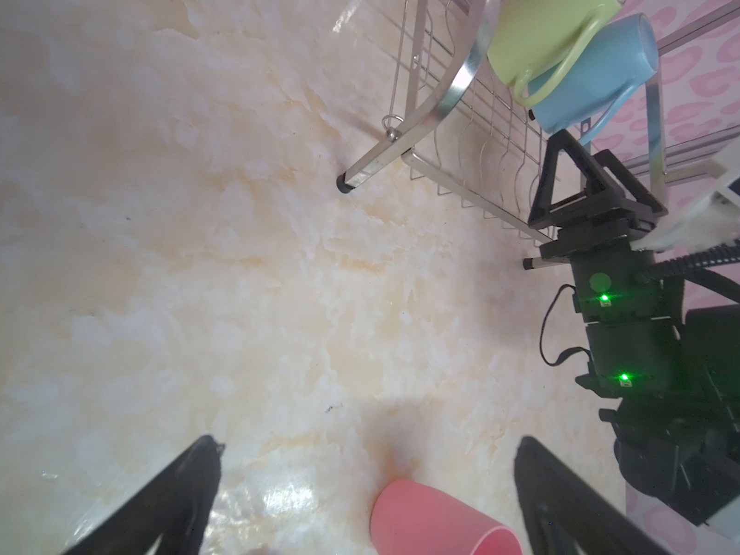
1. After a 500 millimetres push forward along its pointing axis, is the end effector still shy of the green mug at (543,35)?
No
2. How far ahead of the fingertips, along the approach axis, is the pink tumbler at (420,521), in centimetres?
Around 7.0 centimetres forward.
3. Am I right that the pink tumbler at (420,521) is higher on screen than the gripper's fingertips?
No.
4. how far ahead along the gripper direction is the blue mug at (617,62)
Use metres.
The blue mug at (617,62): 0.310 metres.
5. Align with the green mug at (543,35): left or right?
Right, I think.
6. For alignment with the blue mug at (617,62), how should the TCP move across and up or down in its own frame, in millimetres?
To center the blue mug at (617,62) on the tool axis, the gripper moves 265 millimetres right and 129 millimetres up.
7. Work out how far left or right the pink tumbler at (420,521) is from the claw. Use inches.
For the pink tumbler at (420,521): 1.8 inches right.
